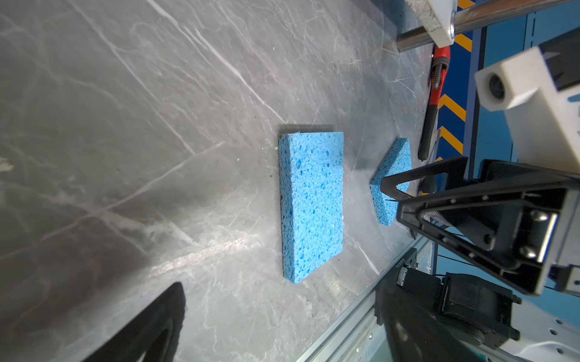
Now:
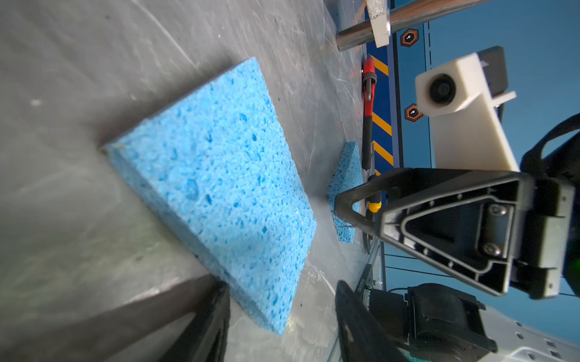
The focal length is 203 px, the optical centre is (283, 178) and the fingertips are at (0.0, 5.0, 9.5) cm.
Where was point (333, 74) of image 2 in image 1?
[389, 78]
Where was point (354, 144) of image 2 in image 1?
[405, 141]
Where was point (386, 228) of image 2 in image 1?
[405, 216]
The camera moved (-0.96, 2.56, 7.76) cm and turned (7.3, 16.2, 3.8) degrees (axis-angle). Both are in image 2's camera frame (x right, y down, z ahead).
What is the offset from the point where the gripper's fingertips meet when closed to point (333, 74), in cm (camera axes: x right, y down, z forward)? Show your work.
Same point in image 1: (389, 78)
Lens distortion: small
Without the rotation = (389, 78) rotated by (-7.3, -16.2, -3.8) degrees = (316, 112)
Parallax in y = 112 − 74 = 38 px
Pixels from centre = 112 − 178 = -66 px
Depth = (focal length × move down − pixels from centre × move ahead) / parallax = (203 × 2.56 − (-66) × 7.76) / 38 = (519.68 − (-512.16)) / 38 = 1031.84 / 38 = 27.2 cm
Right of the camera ≈ 6.7 cm
Down from the camera ≈ -13.0 cm
Offset = (right, down, depth) − fingertips = (6.7, -13.0, 27.2) − (0.0, 5.0, 9.5) = (6.7, -18.0, 17.7) cm
Between the fingers? no
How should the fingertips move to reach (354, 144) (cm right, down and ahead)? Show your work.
Same point in image 1: (405, 141)
Lens distortion: small
Without the rotation = (405, 141) rotated by (-7.3, -16.2, -3.8) degrees = (334, 165)
Parallax in y = 165 − 144 = 21 px
Pixels from centre = 165 − 178 = -13 px
Depth = (focal length × move down − pixels from centre × move ahead) / parallax = (203 × 2.56 − (-13) × 7.76) / 21 = (519.68 − (-100.88)) / 21 = 620.56 / 21 = 29.6 cm
Right of the camera ≈ 10.4 cm
Down from the camera ≈ -4.5 cm
Offset = (right, down, depth) − fingertips = (10.4, -4.5, 29.6) − (0.0, 5.0, 9.5) = (10.4, -9.5, 20.1) cm
Between the fingers? no
